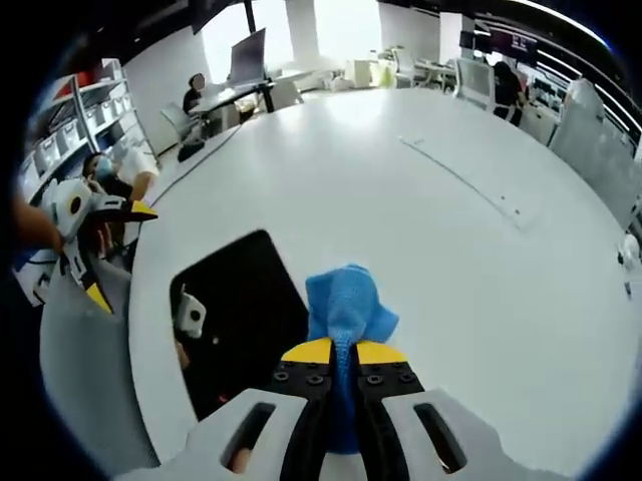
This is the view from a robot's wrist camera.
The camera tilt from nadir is 39°.
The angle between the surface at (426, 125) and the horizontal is 0°.
